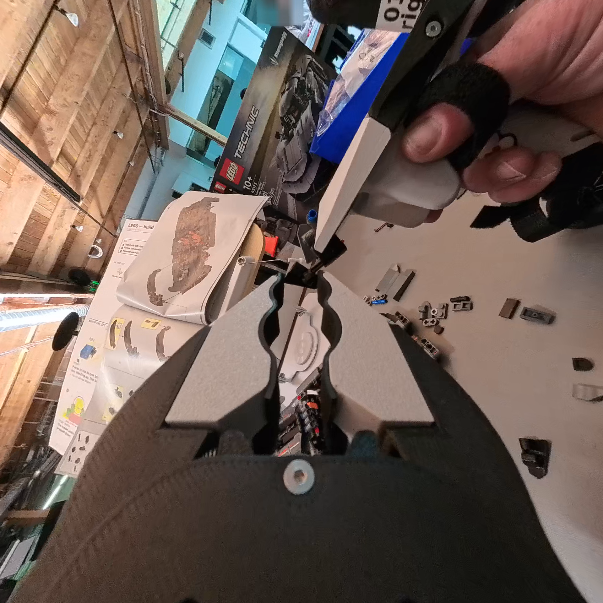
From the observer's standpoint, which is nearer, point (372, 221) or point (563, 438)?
point (563, 438)

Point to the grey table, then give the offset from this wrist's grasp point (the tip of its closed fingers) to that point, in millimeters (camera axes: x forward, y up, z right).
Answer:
[489,342], offset (60, -50, 157)

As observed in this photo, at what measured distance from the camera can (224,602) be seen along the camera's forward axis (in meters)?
0.036

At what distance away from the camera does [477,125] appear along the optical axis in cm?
11.1

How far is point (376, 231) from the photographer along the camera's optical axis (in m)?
0.405

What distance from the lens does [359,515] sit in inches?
1.74

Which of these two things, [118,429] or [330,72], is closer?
[118,429]

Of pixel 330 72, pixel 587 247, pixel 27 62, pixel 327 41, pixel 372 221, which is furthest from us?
pixel 27 62

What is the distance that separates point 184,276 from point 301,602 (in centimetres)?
42.0

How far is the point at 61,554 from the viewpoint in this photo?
1.70 inches

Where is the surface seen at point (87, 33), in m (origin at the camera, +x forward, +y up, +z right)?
(3.613, 3.833, -3.061)

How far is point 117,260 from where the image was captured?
0.484 metres

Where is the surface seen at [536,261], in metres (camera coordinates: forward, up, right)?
(0.201, 0.032, 0.187)

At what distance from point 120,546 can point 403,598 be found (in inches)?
1.74

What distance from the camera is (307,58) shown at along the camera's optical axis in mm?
567

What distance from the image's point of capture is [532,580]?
0.125ft

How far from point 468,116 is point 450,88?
0.014 m

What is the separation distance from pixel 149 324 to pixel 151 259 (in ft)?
0.384
